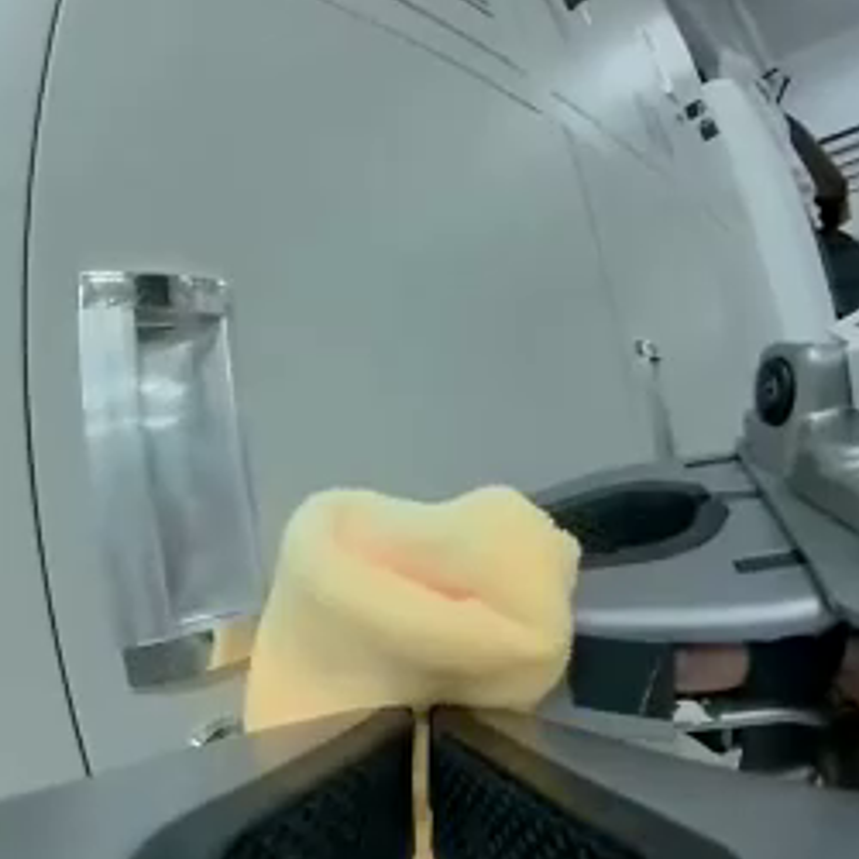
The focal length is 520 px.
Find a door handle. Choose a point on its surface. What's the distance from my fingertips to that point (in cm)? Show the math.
Where the fingertips would meet: at (457, 693), depth ~ 11.0 cm
Door handle: at (170, 472), depth ~ 12.9 cm
Ahead = object depth - fingertip depth = 12.9 - 11.0 = 1.9 cm
Right of the fingertips ~ -7.5 cm
Down from the fingertips ~ -4.9 cm
Straight-line distance = sqrt(ahead**2 + right**2 + down**2) = sqrt(1.9**2 + (-7.5)**2 + (-4.9)**2) = 9.2 cm
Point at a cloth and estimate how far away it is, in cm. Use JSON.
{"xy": [410, 603], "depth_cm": 8.0}
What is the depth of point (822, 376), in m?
0.11
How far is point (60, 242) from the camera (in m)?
0.12
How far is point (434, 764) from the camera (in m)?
0.10
